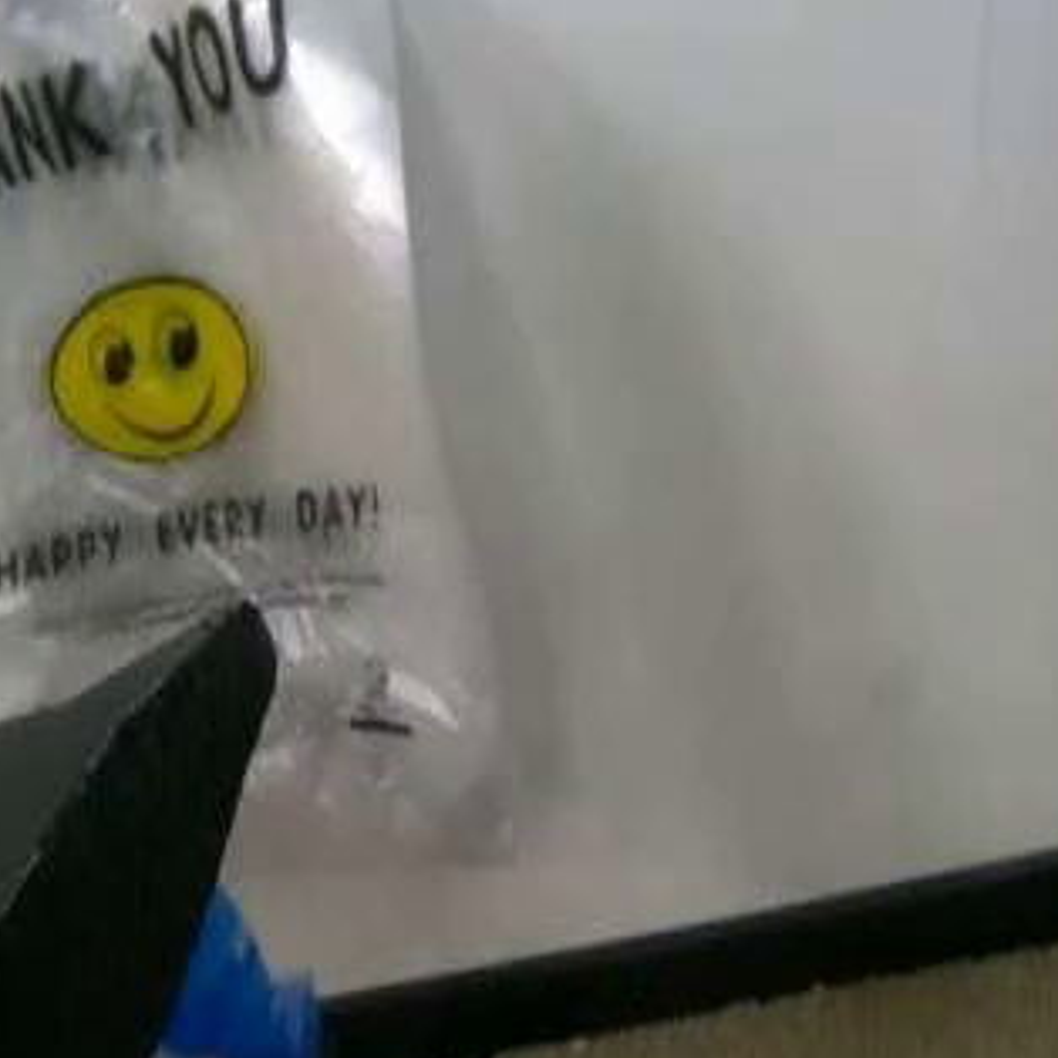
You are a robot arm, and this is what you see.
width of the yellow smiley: 90 mm.
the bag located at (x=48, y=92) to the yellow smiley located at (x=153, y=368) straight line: 91 mm.
